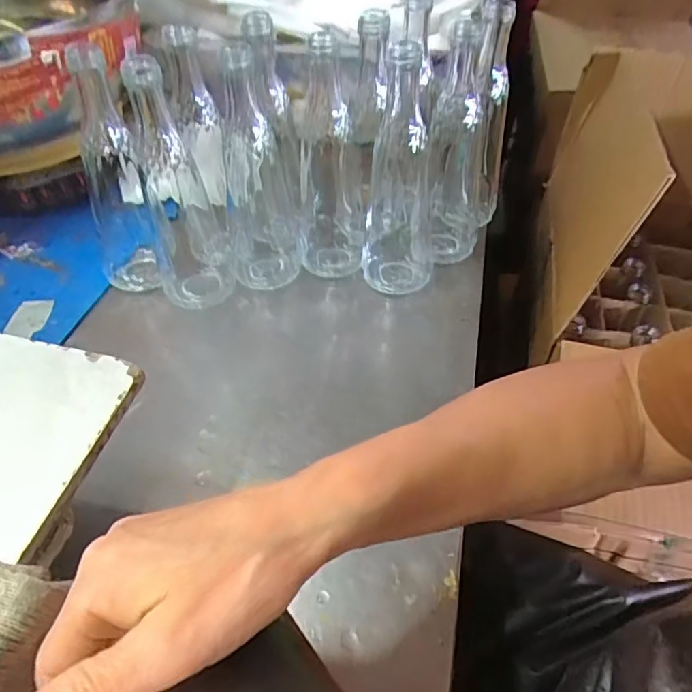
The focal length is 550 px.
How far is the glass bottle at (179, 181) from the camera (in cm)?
46.8
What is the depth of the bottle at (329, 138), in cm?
50.2
